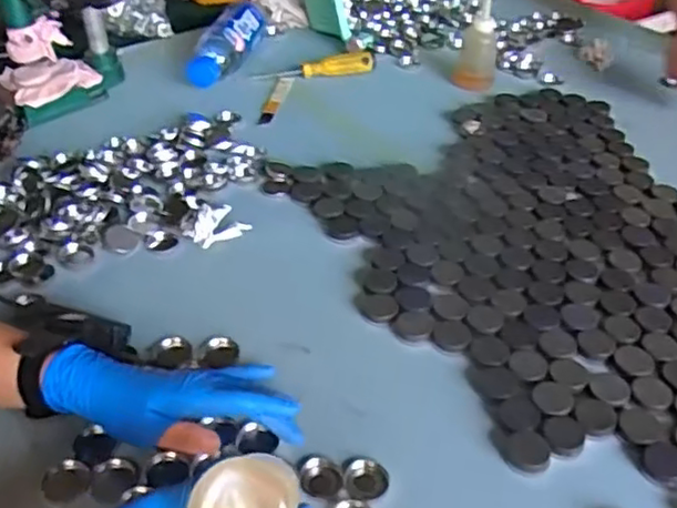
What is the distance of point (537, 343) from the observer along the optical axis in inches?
25.32

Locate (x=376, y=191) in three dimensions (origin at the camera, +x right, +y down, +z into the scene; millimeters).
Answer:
(44, -73, 836)

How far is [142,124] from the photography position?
1.04 m

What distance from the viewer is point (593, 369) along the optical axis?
2.043ft

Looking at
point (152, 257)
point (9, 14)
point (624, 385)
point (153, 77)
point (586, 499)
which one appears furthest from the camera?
point (153, 77)

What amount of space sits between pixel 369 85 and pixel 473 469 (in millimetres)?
652

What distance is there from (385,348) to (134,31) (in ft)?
2.56

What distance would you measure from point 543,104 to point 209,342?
0.60 m

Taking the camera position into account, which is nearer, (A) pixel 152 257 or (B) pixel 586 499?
(B) pixel 586 499

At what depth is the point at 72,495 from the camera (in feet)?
1.78

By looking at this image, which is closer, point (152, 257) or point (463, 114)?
point (152, 257)

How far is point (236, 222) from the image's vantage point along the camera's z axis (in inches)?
30.78

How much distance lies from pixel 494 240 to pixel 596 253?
10.5 centimetres

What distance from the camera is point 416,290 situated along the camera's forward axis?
70.3 cm

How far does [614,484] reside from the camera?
539 mm

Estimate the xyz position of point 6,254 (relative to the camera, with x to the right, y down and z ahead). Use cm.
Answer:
(-34.6, 0.1, 74.3)

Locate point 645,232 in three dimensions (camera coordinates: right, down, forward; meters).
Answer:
(0.330, -0.023, 0.765)

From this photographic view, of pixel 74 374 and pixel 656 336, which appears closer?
pixel 74 374

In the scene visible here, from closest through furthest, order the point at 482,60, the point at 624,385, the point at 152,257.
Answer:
1. the point at 624,385
2. the point at 152,257
3. the point at 482,60

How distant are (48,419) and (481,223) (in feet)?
1.55

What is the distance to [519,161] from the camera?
0.88 m

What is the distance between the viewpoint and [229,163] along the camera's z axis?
2.880ft

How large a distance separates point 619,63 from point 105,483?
93.5 centimetres
